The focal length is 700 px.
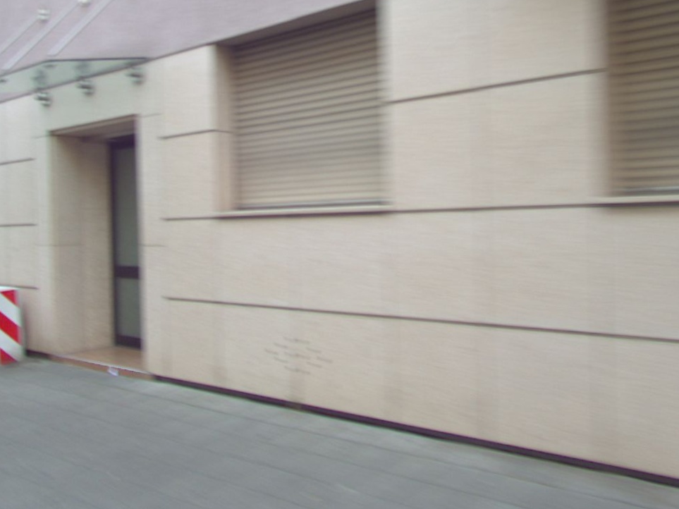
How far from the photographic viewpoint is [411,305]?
4.43m

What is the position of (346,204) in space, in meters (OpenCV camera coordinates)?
(0.04, -0.34, 4.91)

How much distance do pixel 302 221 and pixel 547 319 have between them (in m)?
1.80

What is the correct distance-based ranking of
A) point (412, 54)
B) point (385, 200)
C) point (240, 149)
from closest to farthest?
1. point (412, 54)
2. point (385, 200)
3. point (240, 149)

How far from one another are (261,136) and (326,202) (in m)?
0.82

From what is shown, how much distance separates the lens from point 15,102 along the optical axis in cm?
735

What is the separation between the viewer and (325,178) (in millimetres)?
5109

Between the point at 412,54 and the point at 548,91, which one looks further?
the point at 412,54

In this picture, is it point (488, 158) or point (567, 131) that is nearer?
point (567, 131)

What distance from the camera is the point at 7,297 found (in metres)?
7.09

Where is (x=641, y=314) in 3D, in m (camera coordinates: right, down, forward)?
(1.50, 0.29, 3.64)

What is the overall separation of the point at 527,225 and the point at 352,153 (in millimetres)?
1460

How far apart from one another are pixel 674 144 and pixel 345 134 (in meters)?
2.09

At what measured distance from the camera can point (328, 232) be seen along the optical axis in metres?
4.79

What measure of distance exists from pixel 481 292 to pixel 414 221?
1.99ft

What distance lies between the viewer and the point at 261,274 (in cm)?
521

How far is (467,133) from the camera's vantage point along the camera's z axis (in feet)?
13.7

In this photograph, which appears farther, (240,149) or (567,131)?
(240,149)

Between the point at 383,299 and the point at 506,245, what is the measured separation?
910mm

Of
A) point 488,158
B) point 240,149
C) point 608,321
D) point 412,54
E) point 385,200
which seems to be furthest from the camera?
point 240,149

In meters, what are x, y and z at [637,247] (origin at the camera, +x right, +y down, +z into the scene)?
(1.48, -0.04, 3.65)

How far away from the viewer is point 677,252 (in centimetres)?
353

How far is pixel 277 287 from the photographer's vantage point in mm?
5141
